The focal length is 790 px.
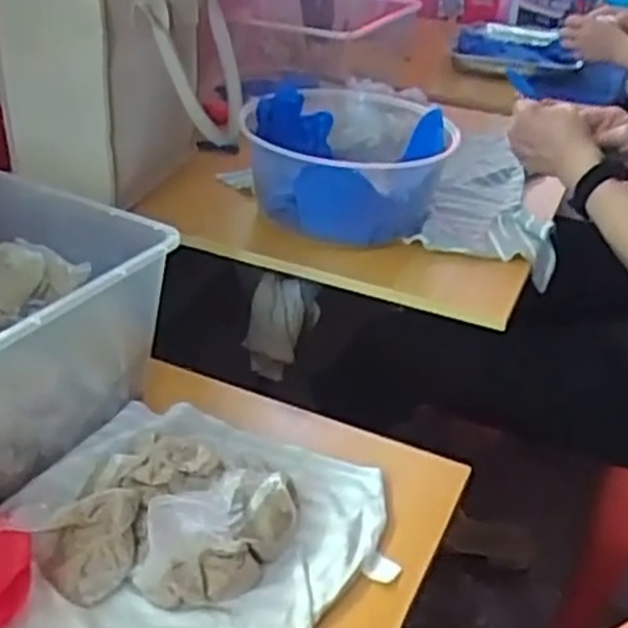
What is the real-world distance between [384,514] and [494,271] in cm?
32.0

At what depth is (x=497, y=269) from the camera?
2.557ft

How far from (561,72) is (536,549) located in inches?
34.63

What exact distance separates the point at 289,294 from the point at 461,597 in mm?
516

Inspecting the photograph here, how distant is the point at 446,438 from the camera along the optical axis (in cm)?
106.3

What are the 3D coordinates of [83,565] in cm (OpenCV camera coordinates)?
(-14.1, 15.3, 49.3)

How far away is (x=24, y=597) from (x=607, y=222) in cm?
61.6

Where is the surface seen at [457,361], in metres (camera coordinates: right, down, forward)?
(0.183, 0.061, 1.005)

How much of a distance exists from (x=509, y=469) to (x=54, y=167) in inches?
28.13

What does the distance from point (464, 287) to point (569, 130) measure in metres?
0.21

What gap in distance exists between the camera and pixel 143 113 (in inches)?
32.41

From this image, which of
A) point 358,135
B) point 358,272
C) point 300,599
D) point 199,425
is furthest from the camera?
point 358,135

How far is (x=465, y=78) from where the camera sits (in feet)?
4.76

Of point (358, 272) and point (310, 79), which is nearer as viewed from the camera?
point (358, 272)

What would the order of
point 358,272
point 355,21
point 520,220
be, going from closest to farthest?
1. point 358,272
2. point 520,220
3. point 355,21

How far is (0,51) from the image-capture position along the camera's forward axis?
30.84 inches

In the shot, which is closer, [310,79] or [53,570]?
[53,570]

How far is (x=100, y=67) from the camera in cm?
76.4

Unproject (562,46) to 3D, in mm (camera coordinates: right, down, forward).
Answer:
(481, -517, 1510)

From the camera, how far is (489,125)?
1.12 m

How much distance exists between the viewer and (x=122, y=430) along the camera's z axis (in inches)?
23.77

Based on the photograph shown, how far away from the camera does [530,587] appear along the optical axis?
3.824ft
